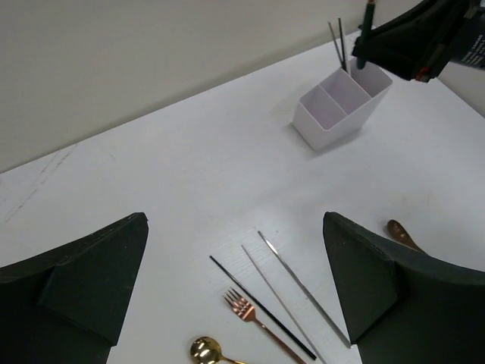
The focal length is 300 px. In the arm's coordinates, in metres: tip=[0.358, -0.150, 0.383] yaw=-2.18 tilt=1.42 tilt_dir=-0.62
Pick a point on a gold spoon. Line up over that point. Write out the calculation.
Gold spoon: pixel (206, 352)
Spot straight below the gripper: (223, 313)
Error right in the image ~ -0.023 m
Error up in the image ~ -0.055 m
Image right, in the arm's axes = (cos(yaw), sin(yaw)) = (cos(-2.18), sin(-2.18)) = (-0.572, -0.820)
Image up, in the arm's axes = (-sin(yaw), cos(yaw)) = (0.820, -0.572)
Move = error right * image right + error up * image up = -0.023 * (-0.572, -0.820) + (-0.055) * (0.820, -0.572) = (-0.032, 0.050) m
New position = tip + move = (0.358, -0.150) + (-0.032, 0.050) = (0.326, -0.100) m
Length of the move = sqrt((-0.032)**2 + 0.050**2) = 0.059 m
Lined up before moving (within 0.02 m)? 0.059 >= 0.02, so no
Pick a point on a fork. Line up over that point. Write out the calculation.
Fork: pixel (239, 305)
Spot straight below the gripper: (223, 313)
Error right in the image ~ 0.026 m
Error up in the image ~ 0.012 m
Image right, in the arm's axes = (cos(yaw), sin(yaw)) = (cos(-2.18), sin(-2.18)) = (-0.572, -0.820)
Image up, in the arm's axes = (-sin(yaw), cos(yaw)) = (0.820, -0.572)
Move = error right * image right + error up * image up = 0.026 * (-0.572, -0.820) + 0.012 * (0.820, -0.572) = (-0.005, -0.028) m
New position = tip + move = (0.358, -0.150) + (-0.005, -0.028) = (0.353, -0.178) m
Length of the move = sqrt((-0.005)**2 + (-0.028)**2) = 0.028 m
Lined up before moving (within 0.02 m)? 0.028 >= 0.02, so no
